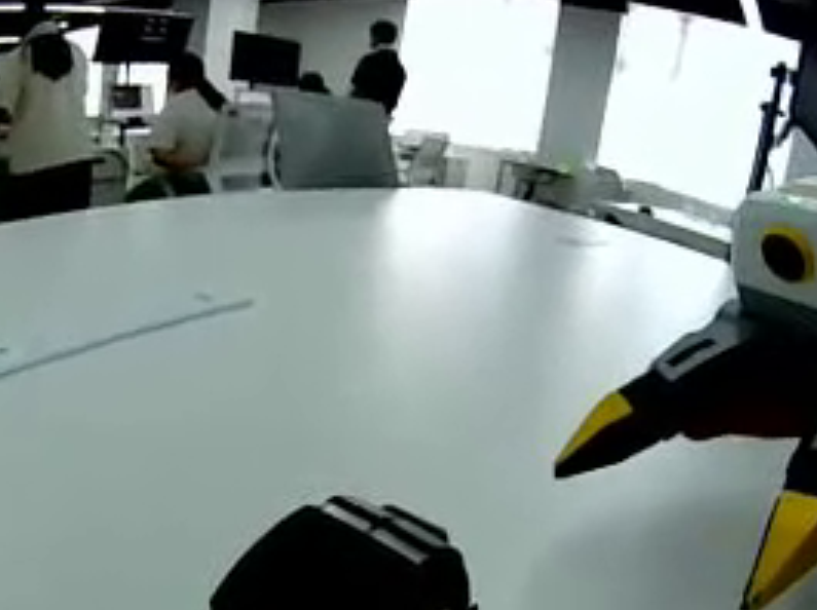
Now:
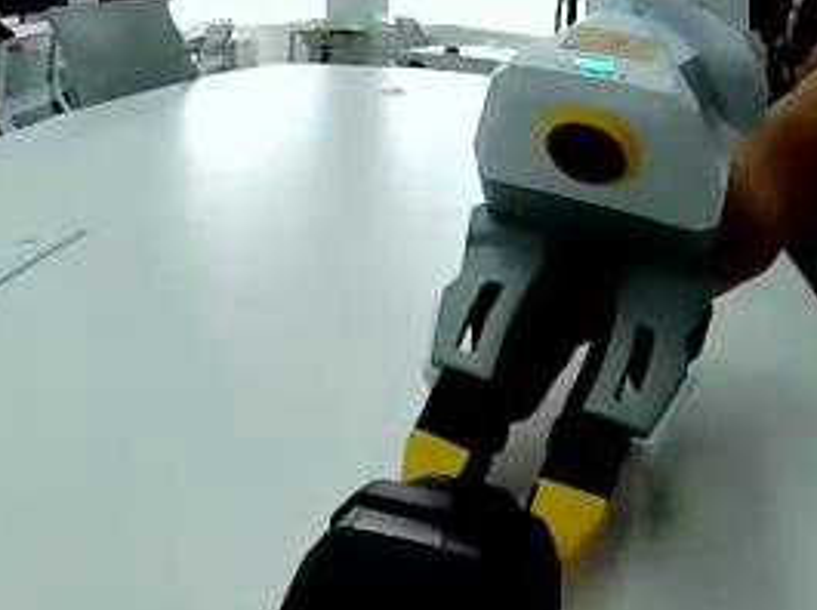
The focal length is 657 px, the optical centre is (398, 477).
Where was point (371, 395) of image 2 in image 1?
[440, 484]
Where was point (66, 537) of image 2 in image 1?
[166, 516]
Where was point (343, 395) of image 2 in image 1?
[418, 478]
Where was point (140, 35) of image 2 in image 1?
[351, 133]
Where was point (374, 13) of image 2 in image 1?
[583, 158]
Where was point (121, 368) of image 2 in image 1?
[252, 414]
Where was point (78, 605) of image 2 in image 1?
[157, 561]
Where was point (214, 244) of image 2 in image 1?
[361, 339]
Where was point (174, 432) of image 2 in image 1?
[275, 470]
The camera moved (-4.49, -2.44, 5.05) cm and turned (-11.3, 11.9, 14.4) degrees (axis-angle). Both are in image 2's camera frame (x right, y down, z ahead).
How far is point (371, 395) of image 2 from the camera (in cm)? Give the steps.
Match in image 1: (440, 484)
Lens distortion: small
Without the rotation = (440, 484) rotated by (11.3, -11.9, -14.4) degrees = (287, 360)
Disparity in x = 287 - 371 = -84 px
Pixels from centre = 287 - 398 = -111 px
Depth = (focal length * move right - pixels from centre * move ahead) / disparity = (657 * (-4.49) - (-111) * 5.05) / (-84) = (-2949.93 - (-560.55)) / (-84) = -2389.38 / (-84) = 28.4 cm
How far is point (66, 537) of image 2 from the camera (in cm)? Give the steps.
Match in image 1: (166, 516)
Lens distortion: too large to triangulate
Depth by eye ~ 21.2 cm
